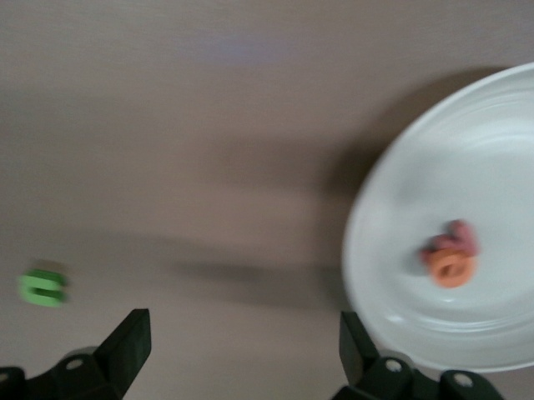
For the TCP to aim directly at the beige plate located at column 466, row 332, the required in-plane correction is 15.3 centimeters to the right and 4.2 centimeters down.
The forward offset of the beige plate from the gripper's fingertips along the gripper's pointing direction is 5.9 centimeters.
